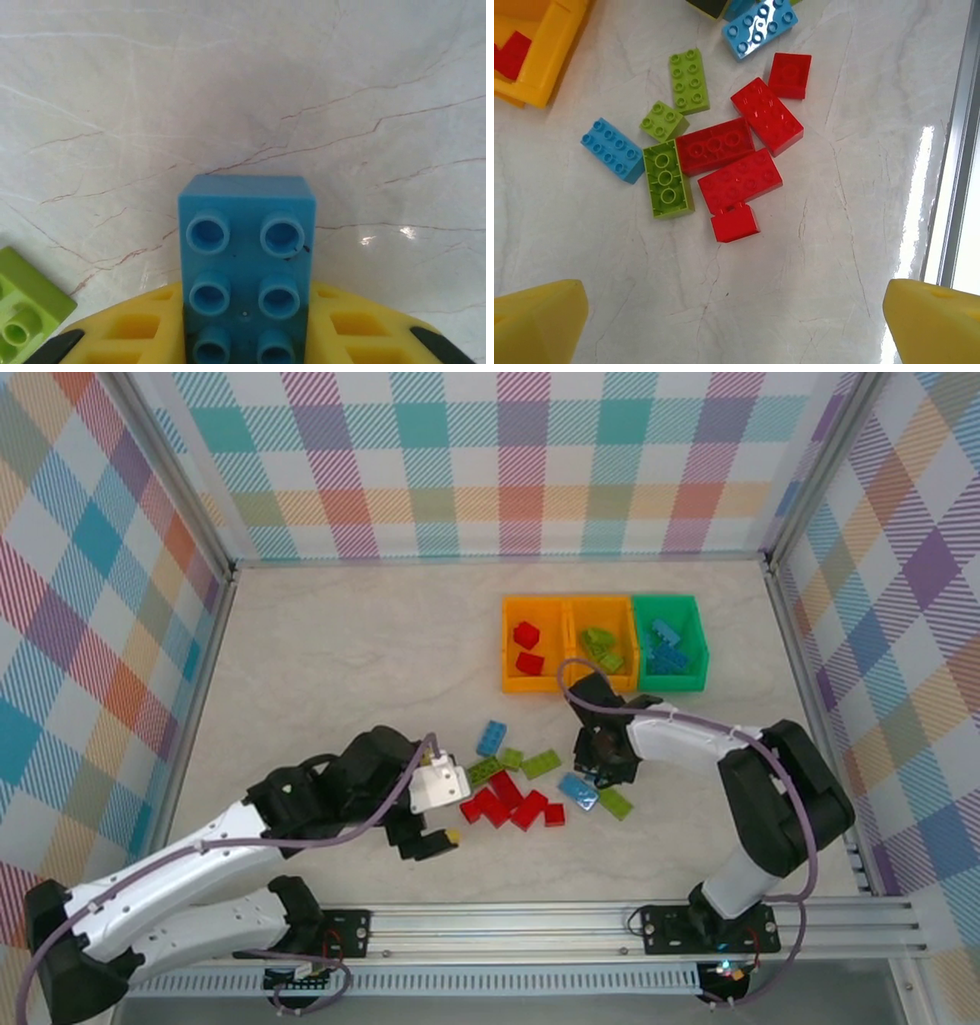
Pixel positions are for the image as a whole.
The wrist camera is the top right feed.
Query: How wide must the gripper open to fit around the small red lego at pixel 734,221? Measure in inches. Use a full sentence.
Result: The estimated width of the small red lego at pixel 734,221 is 0.8 in.
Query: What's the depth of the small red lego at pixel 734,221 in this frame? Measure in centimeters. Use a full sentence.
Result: The estimated depth of the small red lego at pixel 734,221 from the camera is 22.4 cm.
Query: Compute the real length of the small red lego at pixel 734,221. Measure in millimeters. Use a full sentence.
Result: The estimate for the length of the small red lego at pixel 734,221 is 32 mm.
